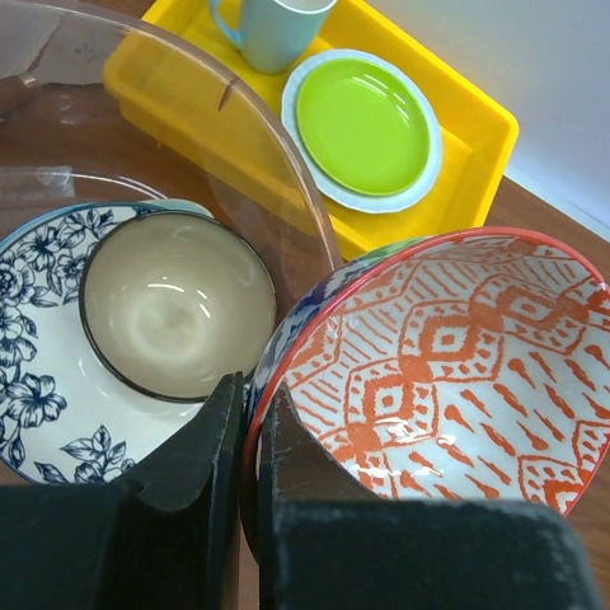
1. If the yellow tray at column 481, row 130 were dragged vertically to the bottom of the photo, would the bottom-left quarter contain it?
No
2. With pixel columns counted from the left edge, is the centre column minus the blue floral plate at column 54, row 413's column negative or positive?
Positive
